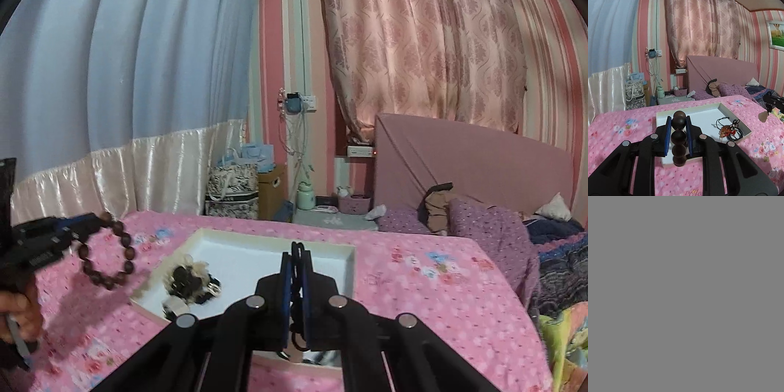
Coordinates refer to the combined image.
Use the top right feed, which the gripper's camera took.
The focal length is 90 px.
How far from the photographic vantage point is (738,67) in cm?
157.2

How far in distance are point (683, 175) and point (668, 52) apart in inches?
51.38

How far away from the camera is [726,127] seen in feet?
1.098

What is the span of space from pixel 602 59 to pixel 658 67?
873 mm

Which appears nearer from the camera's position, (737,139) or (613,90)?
(737,139)

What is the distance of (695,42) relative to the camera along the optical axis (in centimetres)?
119.9

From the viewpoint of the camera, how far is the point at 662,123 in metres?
0.372

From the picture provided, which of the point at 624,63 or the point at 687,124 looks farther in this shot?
the point at 624,63

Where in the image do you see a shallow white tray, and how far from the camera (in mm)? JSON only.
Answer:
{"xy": [702, 119], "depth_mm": 402}

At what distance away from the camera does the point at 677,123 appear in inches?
4.19

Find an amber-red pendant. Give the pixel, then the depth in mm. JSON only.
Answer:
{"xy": [727, 131], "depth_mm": 308}

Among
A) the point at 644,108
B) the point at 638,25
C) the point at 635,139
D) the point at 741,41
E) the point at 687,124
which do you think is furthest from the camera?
the point at 741,41

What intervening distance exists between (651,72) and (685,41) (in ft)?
2.157

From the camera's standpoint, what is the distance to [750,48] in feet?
5.274

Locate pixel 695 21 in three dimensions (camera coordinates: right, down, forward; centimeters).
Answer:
(16.2, -112.9, 103.0)

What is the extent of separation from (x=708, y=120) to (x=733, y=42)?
1727 mm

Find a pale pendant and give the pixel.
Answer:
[763,117]

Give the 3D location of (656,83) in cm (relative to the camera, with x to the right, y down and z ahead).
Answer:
(-41.4, -21.4, 127.2)

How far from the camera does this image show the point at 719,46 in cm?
134.0

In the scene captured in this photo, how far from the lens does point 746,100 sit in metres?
0.562
